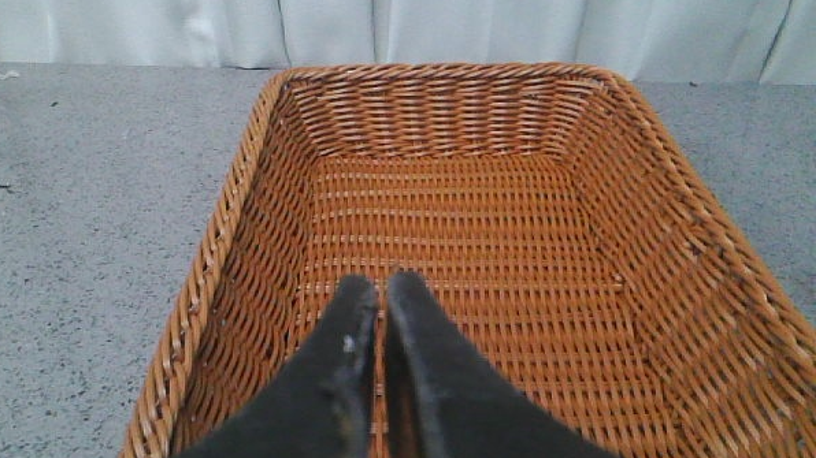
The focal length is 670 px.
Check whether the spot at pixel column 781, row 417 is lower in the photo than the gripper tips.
Yes.
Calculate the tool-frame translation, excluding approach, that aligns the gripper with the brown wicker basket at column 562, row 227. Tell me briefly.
It's 0.111 m to the right and 0.102 m down.
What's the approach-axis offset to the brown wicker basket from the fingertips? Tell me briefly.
Looks like 0.259 m.
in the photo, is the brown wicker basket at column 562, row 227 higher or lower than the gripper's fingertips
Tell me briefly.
The brown wicker basket at column 562, row 227 is higher in the photo.
